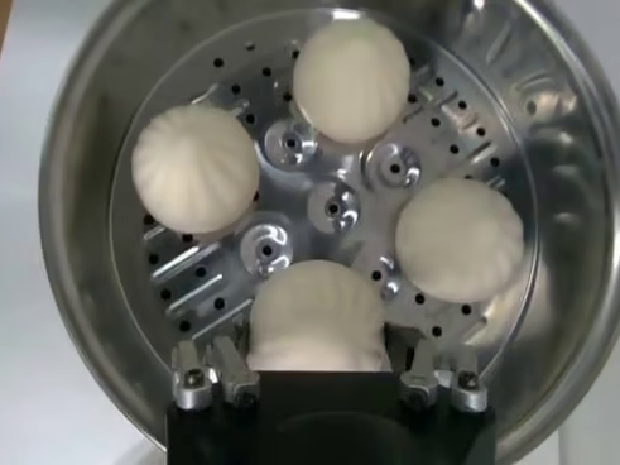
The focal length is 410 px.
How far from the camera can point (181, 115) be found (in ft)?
0.781

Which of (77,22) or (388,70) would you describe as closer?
(388,70)

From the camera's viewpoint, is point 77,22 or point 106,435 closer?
point 106,435

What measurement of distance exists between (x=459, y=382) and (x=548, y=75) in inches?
7.25

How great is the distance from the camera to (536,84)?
25.0 centimetres

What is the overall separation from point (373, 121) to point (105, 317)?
0.194 meters

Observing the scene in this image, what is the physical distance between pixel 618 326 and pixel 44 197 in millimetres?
283

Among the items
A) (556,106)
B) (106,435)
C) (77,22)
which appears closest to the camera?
(556,106)

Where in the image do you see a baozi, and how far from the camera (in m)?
(316, 316), 0.226 m

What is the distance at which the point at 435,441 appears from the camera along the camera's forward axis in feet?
0.434

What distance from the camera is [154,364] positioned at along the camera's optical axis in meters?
0.229

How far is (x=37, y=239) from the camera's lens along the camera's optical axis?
0.389 m

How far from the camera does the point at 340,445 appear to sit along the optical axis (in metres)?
0.128

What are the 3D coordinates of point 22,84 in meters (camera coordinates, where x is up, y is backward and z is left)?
(0.153, -0.414, 0.297)

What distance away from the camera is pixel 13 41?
420mm

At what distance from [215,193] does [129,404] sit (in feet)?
0.386

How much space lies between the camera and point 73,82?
0.200 meters

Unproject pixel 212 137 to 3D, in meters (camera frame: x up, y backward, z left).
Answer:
(0.055, -0.239, 0.057)
